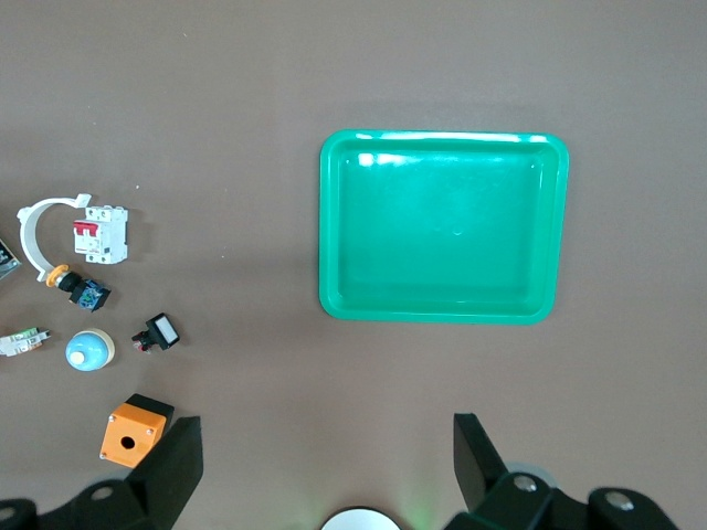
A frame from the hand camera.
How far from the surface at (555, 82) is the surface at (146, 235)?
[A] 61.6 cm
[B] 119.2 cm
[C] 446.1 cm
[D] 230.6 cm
[A]
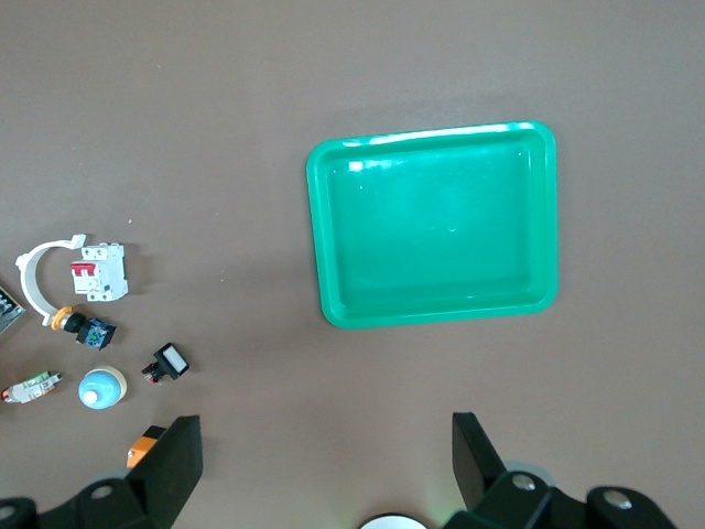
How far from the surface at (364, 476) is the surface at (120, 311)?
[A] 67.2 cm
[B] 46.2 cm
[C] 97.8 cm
[B]
